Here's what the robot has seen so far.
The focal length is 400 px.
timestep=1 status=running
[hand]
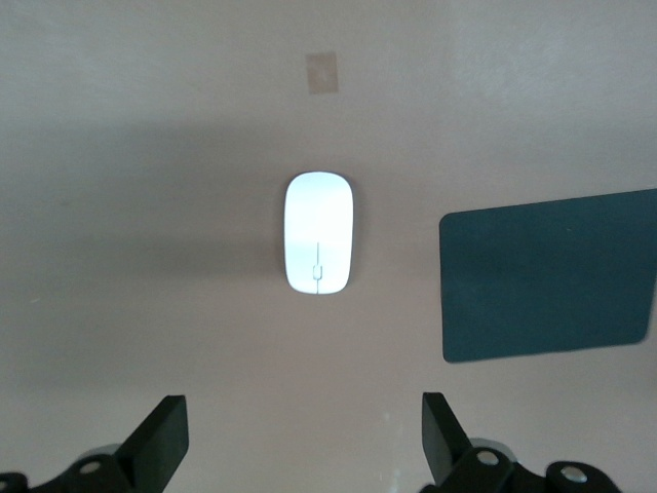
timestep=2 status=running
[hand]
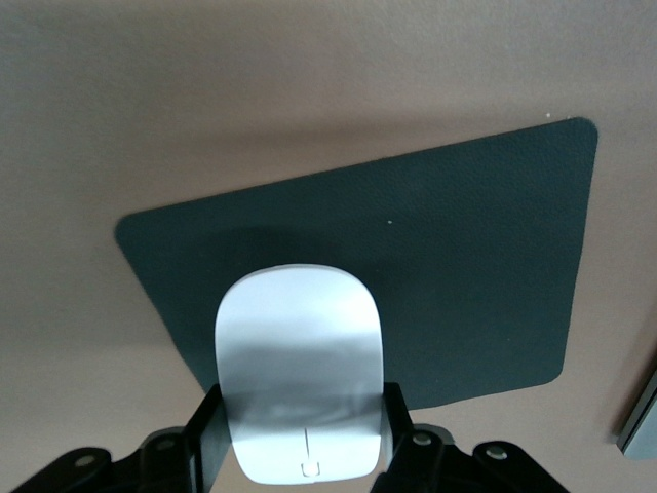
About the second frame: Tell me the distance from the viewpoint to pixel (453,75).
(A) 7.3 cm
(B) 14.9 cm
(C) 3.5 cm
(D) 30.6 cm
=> (B)
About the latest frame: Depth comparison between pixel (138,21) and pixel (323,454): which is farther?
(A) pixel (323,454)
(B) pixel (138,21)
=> (A)
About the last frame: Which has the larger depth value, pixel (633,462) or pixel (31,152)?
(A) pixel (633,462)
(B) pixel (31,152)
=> (A)
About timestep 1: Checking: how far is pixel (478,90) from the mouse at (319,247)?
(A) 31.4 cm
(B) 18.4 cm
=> (B)
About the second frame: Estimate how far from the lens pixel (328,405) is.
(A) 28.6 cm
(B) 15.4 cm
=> (B)
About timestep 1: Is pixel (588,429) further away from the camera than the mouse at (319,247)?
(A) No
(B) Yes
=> (B)
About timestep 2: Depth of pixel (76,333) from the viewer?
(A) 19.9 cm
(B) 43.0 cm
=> (A)
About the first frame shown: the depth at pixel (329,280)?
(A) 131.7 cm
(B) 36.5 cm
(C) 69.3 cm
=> (B)
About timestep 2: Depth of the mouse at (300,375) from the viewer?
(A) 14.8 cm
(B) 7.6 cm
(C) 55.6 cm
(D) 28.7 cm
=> (A)
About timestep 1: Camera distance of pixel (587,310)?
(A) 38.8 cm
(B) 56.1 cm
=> (A)
